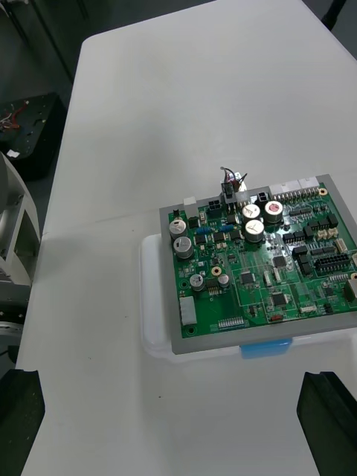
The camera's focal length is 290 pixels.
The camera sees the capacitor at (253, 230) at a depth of 281 mm.
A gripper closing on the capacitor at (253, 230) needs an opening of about 17 mm.
